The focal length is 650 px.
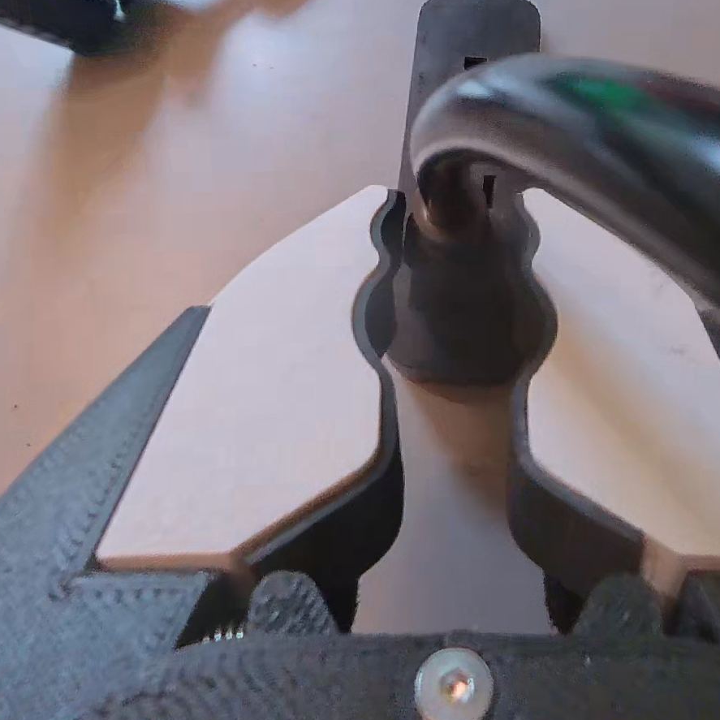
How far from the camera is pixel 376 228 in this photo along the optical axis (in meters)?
0.111

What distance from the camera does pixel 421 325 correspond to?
0.169m

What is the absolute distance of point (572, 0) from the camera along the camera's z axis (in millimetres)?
205

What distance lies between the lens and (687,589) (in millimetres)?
63

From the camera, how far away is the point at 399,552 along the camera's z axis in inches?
7.23

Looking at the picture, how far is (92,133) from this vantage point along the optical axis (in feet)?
0.736

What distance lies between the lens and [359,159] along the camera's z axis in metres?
0.207
